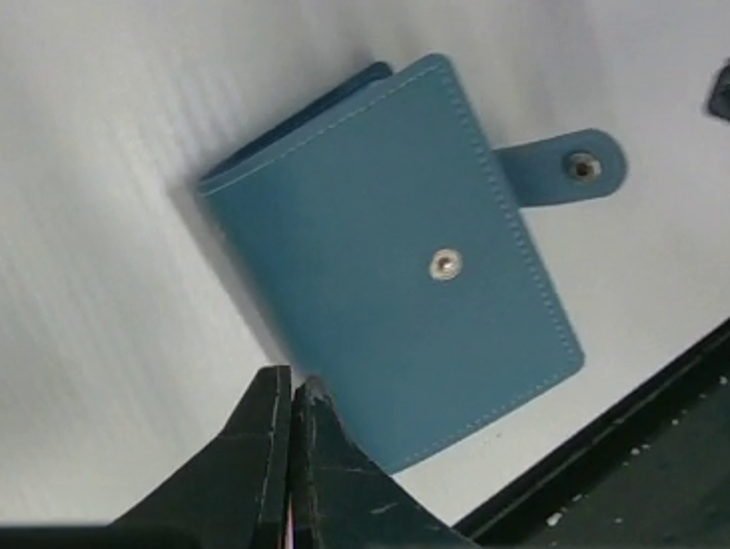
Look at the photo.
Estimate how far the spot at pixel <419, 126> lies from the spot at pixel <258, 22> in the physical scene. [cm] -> 5.9 centimeters
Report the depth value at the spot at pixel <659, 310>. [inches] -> 12.6 inches
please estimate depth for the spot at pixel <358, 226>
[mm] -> 212 millimeters
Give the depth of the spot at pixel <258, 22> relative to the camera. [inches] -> 8.9 inches
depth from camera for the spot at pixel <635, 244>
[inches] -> 12.2 inches
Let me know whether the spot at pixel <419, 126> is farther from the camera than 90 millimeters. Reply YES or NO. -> YES
